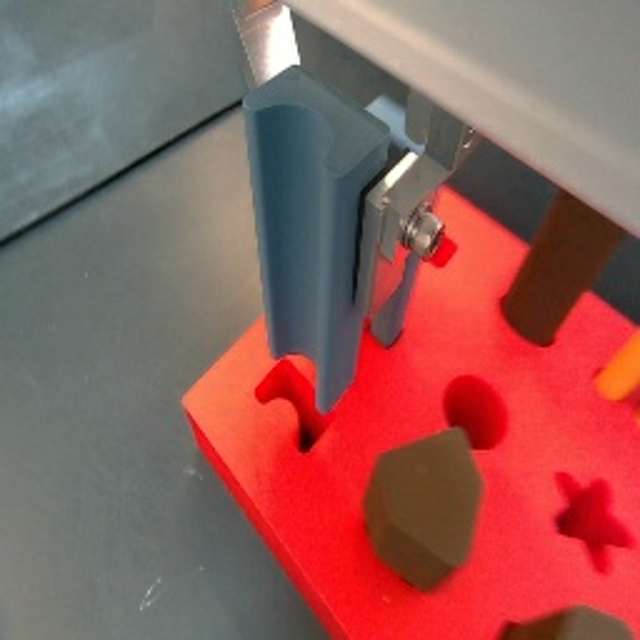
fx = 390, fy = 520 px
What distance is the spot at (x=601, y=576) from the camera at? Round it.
Approximately 7 inches.
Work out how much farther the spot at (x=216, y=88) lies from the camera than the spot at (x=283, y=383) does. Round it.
Approximately 7 inches.
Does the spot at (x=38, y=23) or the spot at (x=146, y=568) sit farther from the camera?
My answer is the spot at (x=38, y=23).
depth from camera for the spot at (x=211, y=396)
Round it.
About 9 inches.
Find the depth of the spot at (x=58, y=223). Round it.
14 inches or so.
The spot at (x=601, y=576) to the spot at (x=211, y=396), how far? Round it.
I'd say 8 inches.
